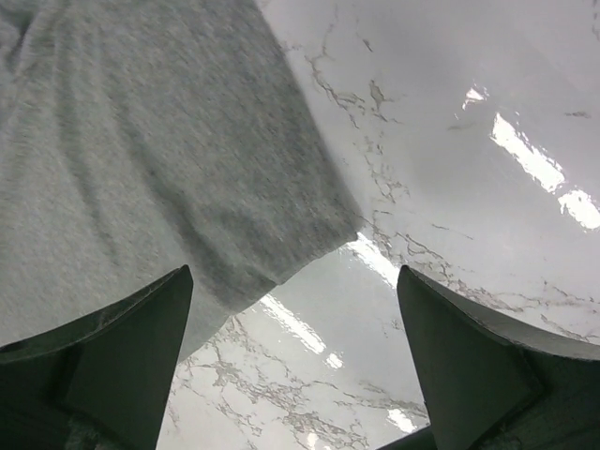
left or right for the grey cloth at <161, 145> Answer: Left.
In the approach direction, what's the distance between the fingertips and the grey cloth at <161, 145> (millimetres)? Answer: 99mm.
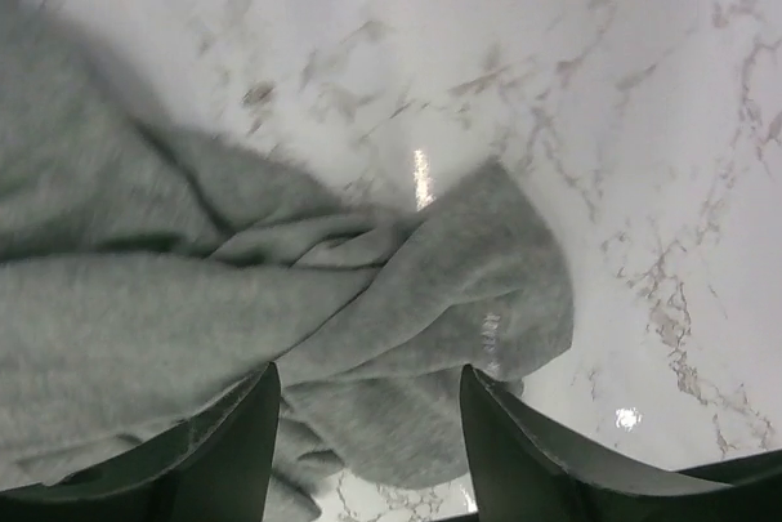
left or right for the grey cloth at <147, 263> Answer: Left.
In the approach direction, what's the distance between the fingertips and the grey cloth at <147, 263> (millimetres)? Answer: 53mm.
